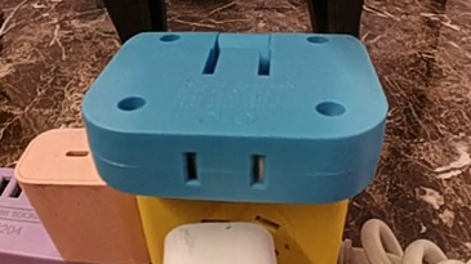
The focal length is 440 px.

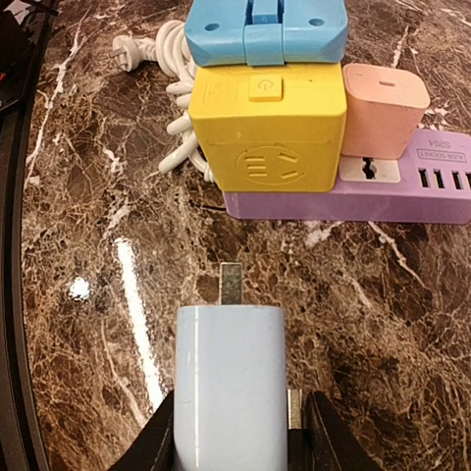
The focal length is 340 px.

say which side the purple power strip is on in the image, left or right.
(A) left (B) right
(B)
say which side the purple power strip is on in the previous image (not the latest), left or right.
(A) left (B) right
(A)
